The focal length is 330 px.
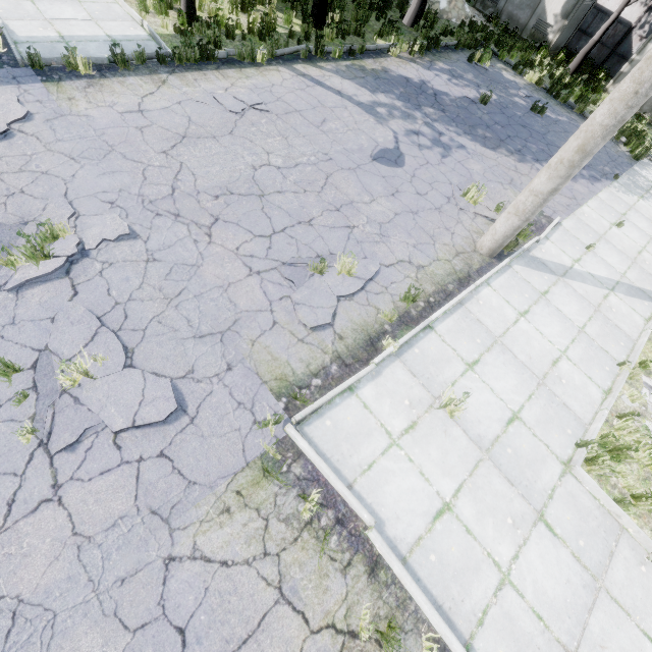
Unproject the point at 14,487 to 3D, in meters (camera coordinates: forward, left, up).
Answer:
(3.31, 3.16, -1.64)

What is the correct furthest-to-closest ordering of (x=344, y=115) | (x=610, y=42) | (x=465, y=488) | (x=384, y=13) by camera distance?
(x=610, y=42) > (x=384, y=13) > (x=344, y=115) > (x=465, y=488)

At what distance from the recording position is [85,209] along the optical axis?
523 centimetres

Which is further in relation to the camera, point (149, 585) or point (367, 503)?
point (367, 503)

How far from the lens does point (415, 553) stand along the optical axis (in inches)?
154

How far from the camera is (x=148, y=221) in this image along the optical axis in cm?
542

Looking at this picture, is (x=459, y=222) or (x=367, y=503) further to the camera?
(x=459, y=222)

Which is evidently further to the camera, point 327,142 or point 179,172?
point 327,142

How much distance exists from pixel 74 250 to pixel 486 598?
7.07 m

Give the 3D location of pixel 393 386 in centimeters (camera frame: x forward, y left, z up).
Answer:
(499, -104, -93)

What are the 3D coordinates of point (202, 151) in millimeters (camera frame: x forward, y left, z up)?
(6660, 2529, 3569)

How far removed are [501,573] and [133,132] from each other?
9405mm

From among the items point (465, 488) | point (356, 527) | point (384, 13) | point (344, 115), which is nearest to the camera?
point (356, 527)

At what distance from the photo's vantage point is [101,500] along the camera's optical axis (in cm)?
343

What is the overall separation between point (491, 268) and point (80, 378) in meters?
7.50

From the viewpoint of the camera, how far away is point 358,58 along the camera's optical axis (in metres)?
11.1

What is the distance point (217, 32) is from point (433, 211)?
25.3 feet

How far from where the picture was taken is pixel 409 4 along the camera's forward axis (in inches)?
630

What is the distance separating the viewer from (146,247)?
16.9 feet

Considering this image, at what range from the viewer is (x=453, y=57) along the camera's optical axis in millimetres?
13648

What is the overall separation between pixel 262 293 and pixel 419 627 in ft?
15.2

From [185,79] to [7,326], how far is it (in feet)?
23.1

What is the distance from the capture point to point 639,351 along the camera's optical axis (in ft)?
21.8
